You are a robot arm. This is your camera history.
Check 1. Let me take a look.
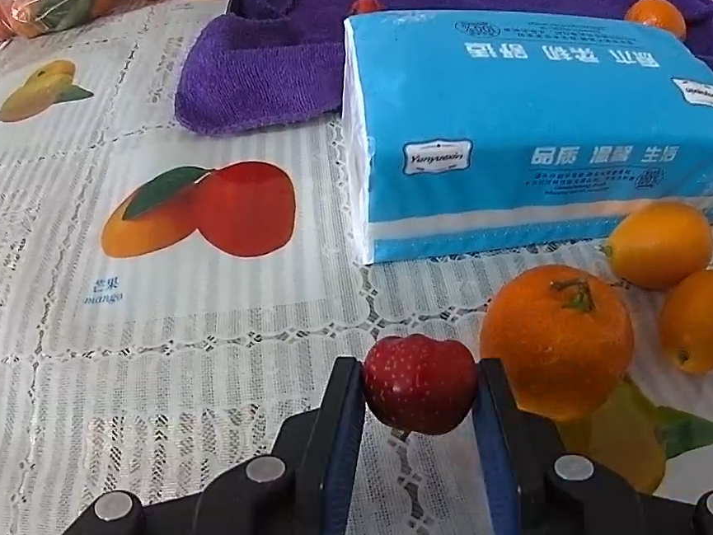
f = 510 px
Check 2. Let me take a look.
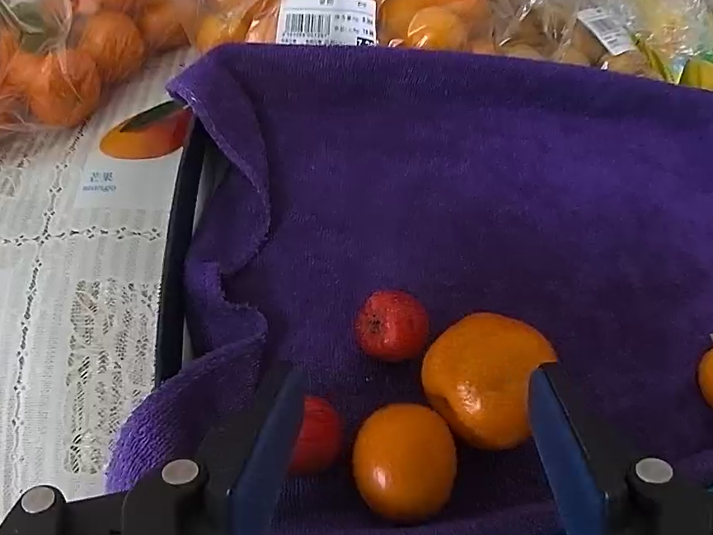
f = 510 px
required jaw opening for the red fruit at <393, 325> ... 2.6 cm.
